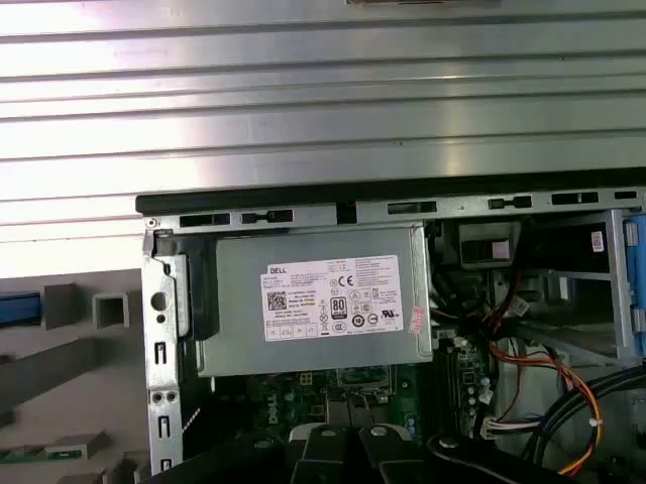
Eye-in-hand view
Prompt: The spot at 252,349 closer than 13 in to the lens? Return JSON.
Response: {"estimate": true}

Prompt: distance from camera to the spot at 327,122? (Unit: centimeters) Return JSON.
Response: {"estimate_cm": 38.5}

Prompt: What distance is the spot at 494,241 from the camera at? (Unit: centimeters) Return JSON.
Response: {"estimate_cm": 22.9}

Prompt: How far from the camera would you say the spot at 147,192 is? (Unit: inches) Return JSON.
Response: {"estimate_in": 14.9}

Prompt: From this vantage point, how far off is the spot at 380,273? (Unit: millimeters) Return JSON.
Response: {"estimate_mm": 223}

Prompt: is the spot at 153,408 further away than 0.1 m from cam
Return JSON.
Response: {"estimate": true}

